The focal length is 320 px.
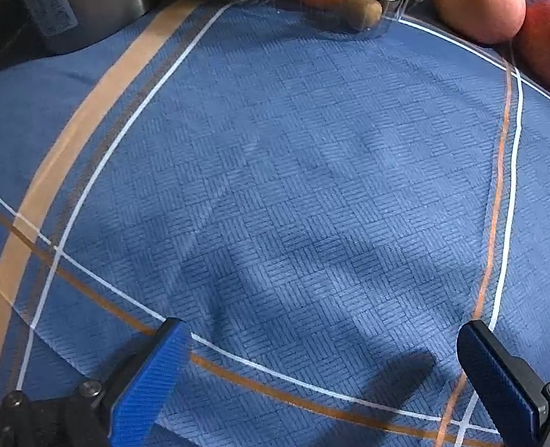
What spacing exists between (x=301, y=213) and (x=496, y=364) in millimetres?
95

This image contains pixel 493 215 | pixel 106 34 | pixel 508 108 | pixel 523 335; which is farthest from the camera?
pixel 106 34

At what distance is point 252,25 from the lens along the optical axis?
17.4 cm

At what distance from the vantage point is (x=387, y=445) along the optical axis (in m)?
0.103

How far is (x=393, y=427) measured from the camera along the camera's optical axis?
0.345 ft

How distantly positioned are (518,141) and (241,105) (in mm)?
162

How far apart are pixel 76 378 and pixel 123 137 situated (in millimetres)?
119

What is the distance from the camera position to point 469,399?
0.106 metres

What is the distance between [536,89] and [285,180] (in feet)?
0.662

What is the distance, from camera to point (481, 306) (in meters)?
0.119

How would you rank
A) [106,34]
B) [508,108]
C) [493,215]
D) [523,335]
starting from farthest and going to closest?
[106,34] > [508,108] > [493,215] > [523,335]

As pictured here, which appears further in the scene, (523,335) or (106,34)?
(106,34)

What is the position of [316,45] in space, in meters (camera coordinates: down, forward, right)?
(-0.104, 0.166, 0.021)

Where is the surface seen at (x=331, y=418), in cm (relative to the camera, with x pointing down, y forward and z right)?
(7.7, 10.8, 2.0)

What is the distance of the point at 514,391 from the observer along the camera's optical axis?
0.059 m

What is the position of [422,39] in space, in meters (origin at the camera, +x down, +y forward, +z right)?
(-0.124, 0.170, 0.094)

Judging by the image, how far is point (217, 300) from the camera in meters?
0.124

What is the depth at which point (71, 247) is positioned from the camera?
132 millimetres

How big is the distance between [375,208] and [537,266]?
0.096 meters

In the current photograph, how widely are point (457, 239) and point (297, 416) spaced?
0.339ft

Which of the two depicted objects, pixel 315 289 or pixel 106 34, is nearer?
pixel 315 289

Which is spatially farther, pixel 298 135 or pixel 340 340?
pixel 298 135

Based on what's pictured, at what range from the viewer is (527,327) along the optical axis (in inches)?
4.47
